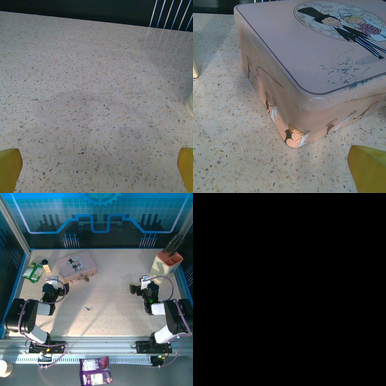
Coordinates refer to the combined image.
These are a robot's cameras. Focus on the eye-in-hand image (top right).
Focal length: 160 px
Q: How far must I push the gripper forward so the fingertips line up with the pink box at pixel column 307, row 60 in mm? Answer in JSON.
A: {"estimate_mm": 65}
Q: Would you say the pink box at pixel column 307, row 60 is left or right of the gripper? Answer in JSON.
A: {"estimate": "right"}
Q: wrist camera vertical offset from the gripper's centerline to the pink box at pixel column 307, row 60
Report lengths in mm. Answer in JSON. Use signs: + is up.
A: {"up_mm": 40}
